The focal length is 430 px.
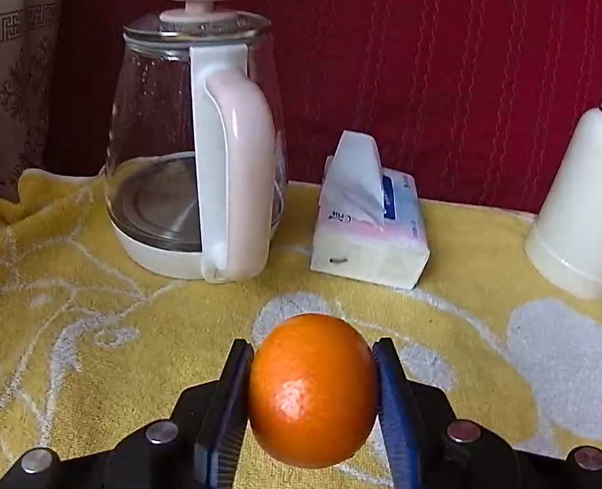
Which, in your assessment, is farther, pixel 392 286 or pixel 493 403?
pixel 392 286

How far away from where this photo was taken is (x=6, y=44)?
528mm

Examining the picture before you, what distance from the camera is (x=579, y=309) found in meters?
0.358

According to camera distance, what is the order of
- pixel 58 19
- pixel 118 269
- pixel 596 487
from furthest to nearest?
pixel 58 19 → pixel 118 269 → pixel 596 487

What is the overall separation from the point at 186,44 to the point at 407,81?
0.652 metres

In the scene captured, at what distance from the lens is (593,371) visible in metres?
0.290

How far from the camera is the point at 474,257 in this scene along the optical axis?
408mm

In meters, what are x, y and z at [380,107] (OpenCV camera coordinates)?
(0.156, -0.271, 0.808)

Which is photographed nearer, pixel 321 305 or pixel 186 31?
pixel 186 31

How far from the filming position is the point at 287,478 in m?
0.207

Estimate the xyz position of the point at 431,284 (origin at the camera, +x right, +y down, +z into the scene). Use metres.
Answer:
(0.115, 0.036, 0.364)

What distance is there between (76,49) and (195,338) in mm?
797

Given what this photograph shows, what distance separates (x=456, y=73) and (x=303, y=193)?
1.803 feet

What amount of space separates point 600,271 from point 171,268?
1.337 ft

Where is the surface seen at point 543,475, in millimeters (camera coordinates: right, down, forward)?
(48, 46, 66)

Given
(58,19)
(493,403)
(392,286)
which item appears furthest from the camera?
(58,19)

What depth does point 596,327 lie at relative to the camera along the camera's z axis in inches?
13.23

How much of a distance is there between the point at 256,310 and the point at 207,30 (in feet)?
0.642

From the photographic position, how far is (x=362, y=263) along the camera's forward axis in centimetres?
34.2

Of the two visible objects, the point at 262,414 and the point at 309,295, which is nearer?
the point at 262,414

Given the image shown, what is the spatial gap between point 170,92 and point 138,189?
0.085m

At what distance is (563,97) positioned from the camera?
0.790 metres

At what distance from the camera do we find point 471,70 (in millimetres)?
779
